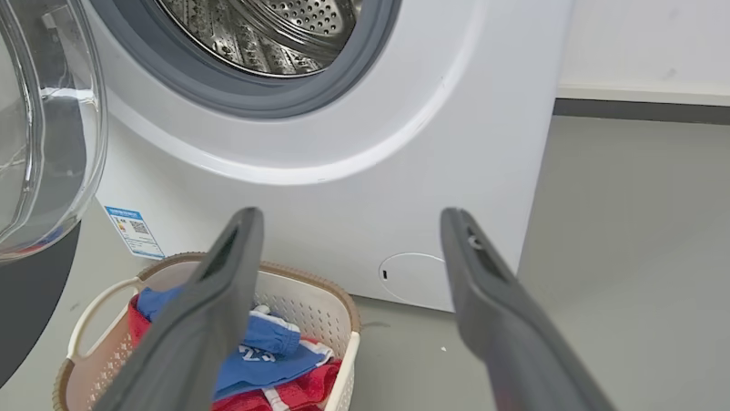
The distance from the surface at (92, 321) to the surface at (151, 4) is 14.6 inches.
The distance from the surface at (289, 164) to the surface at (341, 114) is 3.9 inches.
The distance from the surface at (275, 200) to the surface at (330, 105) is 6.1 inches.
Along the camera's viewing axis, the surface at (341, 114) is 18.6 inches out.
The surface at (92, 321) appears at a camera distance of 19.5 inches.
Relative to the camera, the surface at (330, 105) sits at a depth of 18.4 inches.
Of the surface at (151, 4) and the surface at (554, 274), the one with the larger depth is the surface at (554, 274).
